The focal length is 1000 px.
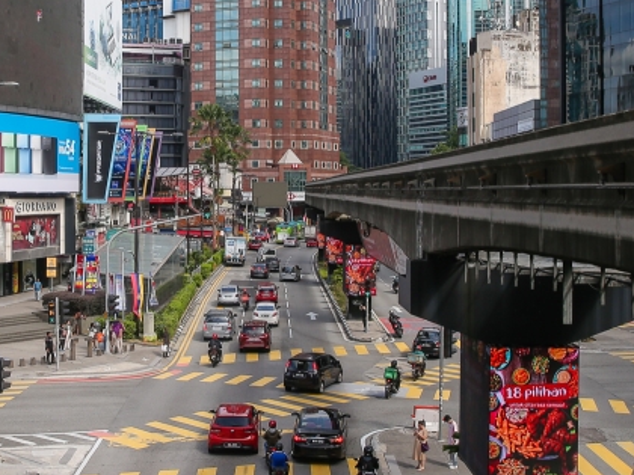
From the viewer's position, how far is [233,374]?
4536 cm

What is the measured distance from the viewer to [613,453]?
32591mm

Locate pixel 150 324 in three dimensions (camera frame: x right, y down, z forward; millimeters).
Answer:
(-9217, 4839, 54704)

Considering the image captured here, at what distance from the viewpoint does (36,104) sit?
2875 inches

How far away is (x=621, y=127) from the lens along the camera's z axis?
14951 mm

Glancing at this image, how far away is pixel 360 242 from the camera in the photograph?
205ft

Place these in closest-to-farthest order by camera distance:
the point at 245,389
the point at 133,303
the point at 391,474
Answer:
the point at 391,474, the point at 245,389, the point at 133,303

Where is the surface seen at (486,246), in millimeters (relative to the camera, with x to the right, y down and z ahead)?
(3394, 167, 21089)

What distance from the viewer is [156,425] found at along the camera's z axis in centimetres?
3429

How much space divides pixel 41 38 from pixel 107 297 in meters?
29.8

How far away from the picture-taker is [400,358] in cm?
4985

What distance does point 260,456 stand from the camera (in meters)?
30.7

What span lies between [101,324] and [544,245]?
38.5 metres

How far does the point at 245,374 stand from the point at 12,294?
3319 cm

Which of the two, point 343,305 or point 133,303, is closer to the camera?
point 133,303

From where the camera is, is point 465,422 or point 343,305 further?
point 343,305

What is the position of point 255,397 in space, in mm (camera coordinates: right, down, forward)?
(-2471, 6305, 39836)

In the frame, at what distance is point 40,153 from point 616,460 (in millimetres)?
52357

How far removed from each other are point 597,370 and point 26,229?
4134 centimetres

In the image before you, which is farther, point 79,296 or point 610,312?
point 79,296

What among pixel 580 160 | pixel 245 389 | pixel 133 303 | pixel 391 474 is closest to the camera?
pixel 580 160

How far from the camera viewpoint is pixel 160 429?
33.8 metres

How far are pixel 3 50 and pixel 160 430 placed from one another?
1707 inches
